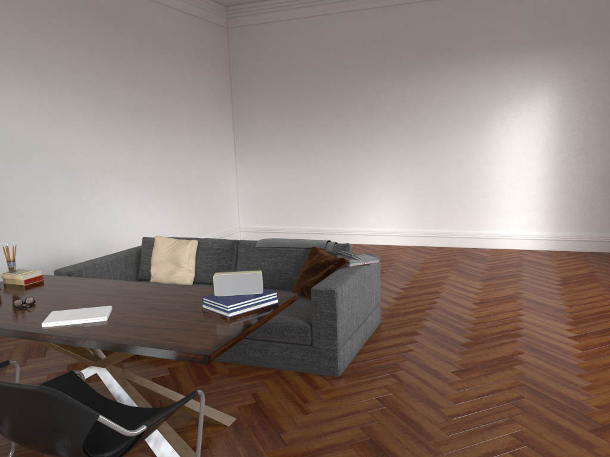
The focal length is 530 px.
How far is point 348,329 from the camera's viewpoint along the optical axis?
155 inches

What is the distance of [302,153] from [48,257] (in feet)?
14.7

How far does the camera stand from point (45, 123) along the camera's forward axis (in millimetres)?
5606

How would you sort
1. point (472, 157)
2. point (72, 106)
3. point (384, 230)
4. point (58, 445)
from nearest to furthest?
point (58, 445)
point (72, 106)
point (472, 157)
point (384, 230)

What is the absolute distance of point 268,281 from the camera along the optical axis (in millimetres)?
4767

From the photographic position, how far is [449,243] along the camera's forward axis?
8.18 meters

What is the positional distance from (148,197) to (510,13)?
18.4 ft

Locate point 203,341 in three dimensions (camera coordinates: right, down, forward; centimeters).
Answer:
(-47, 47, 246)

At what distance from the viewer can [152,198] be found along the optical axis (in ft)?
23.8

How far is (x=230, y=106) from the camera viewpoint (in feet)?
30.0

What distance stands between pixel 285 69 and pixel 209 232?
9.75 ft

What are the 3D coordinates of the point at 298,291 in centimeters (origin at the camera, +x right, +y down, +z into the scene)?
(-6, 43, 444)

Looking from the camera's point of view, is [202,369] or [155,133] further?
[155,133]

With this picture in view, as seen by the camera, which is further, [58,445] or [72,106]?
[72,106]

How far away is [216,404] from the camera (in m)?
3.43

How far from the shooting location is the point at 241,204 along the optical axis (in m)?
9.46

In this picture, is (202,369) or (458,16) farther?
(458,16)

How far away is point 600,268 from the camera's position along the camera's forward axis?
6547mm

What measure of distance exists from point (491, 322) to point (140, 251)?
3.49 meters

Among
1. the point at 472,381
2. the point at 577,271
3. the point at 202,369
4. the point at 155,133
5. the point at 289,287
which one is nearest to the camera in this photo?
the point at 472,381

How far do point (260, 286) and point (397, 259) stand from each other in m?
4.76

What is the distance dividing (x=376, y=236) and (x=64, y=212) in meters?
4.72

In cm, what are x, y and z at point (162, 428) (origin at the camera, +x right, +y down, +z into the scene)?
(-79, 105, 293)
